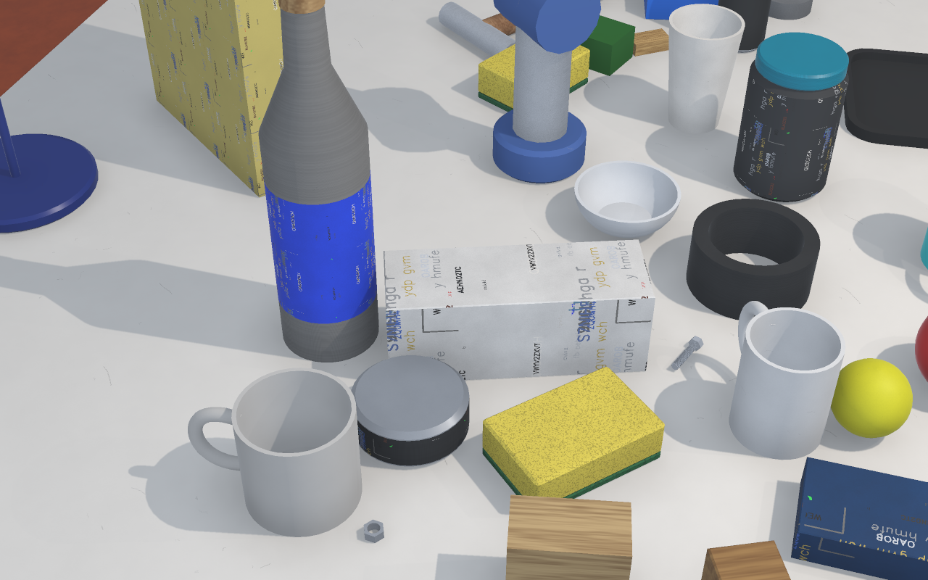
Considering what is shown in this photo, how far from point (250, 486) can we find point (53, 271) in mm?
336

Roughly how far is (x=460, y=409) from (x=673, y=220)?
0.326 m

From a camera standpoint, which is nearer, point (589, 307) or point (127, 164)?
point (589, 307)

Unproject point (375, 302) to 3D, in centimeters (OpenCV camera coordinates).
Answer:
(-6.8, 1.0, 98.1)

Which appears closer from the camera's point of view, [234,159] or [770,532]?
[770,532]

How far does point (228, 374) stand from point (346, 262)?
5.30 inches

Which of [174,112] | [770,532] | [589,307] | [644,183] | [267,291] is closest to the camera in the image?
[770,532]

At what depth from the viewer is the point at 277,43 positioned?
106.7cm

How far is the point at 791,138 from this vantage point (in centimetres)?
109.1

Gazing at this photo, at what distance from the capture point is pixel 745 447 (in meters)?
0.915

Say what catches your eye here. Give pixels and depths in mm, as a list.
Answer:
- ball [871,398]: 886 mm

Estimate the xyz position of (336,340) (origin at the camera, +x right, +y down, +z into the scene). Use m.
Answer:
(-0.096, 0.038, 0.968)

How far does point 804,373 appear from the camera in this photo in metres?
0.852

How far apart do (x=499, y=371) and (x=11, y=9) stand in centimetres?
219.0

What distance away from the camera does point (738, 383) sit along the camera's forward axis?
0.902 meters

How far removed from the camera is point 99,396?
954 mm

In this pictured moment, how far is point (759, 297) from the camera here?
1002 millimetres

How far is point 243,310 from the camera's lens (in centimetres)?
102.8
